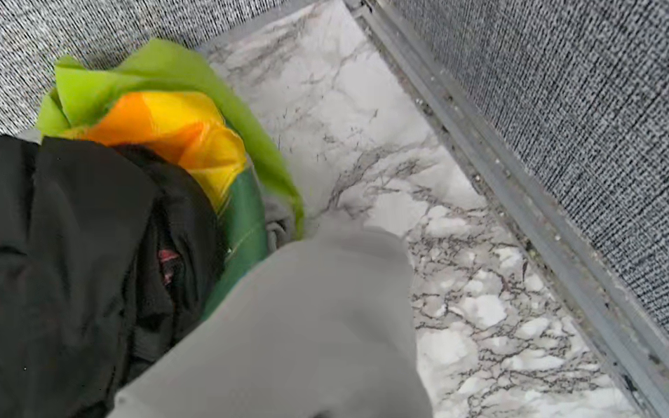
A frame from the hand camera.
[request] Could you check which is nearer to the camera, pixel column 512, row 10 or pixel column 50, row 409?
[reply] Should be pixel column 50, row 409.
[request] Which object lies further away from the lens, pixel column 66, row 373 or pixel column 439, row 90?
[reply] Pixel column 439, row 90 is more distant.
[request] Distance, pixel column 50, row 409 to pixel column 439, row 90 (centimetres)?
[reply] Somewhere around 45 cm.
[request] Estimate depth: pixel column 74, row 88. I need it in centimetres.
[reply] Estimated at 41 cm.
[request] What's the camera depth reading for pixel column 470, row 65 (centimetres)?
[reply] Somewhere near 50 cm.
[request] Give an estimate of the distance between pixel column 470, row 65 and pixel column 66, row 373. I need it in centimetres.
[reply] It comes to 44 cm.
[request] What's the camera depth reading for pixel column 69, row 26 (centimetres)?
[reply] Estimated at 45 cm.
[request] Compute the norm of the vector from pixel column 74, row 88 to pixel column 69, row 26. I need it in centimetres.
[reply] About 9 cm apart.
